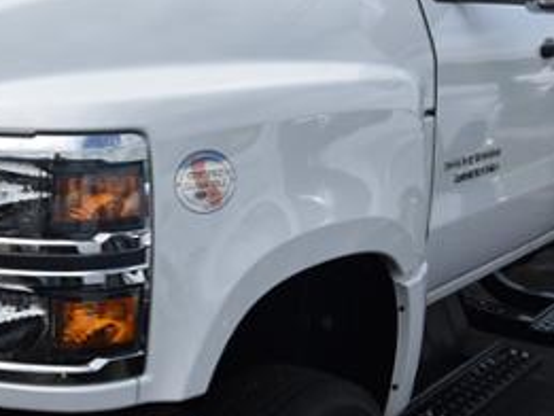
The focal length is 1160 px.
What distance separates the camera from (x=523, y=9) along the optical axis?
3768 millimetres

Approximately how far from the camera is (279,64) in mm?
2446

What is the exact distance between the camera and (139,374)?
6.35 feet

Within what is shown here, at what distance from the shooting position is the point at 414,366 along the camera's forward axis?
299 cm

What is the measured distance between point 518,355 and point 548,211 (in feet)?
2.07

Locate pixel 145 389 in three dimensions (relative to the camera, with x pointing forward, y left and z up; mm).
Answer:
(1950, 222, -308)

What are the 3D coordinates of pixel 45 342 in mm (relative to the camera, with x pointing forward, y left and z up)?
(1858, 376, -220)

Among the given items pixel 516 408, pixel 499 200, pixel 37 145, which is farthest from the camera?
pixel 516 408

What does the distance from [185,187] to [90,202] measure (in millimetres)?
204

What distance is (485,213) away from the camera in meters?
3.59

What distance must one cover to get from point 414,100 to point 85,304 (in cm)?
127

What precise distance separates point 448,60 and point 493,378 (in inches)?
43.5

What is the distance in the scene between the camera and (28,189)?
1843 millimetres

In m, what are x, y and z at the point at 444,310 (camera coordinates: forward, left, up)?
(3.72, -0.52, -0.32)

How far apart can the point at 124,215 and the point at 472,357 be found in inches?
87.5

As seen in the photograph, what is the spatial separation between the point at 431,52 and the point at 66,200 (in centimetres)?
146

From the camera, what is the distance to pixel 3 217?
1841 millimetres

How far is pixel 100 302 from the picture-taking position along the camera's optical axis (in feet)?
6.14

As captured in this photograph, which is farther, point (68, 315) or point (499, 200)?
point (499, 200)

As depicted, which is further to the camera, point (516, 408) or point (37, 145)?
point (516, 408)

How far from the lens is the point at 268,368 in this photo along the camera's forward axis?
8.08 ft

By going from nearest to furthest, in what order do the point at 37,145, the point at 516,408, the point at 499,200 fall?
the point at 37,145
the point at 499,200
the point at 516,408
